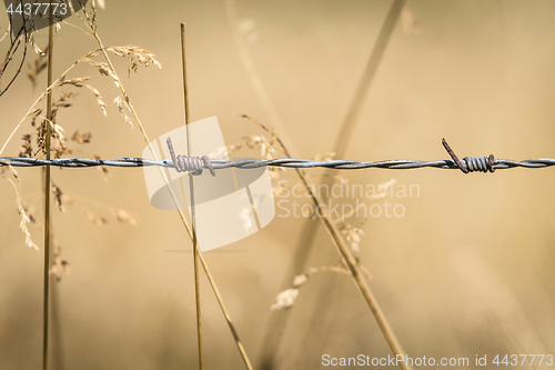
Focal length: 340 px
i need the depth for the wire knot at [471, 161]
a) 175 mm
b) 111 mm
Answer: a
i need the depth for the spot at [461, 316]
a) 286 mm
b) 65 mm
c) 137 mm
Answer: a
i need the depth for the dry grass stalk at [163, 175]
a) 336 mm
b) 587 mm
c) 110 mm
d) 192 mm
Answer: d
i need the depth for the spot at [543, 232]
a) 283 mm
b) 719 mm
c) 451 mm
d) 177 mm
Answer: a
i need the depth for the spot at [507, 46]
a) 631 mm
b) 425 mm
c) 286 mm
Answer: c
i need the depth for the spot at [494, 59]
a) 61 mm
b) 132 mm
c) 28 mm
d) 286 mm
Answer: d
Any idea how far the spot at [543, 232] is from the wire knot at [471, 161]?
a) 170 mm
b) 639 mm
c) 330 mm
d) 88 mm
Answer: a
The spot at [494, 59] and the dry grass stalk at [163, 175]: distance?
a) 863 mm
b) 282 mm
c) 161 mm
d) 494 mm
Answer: b
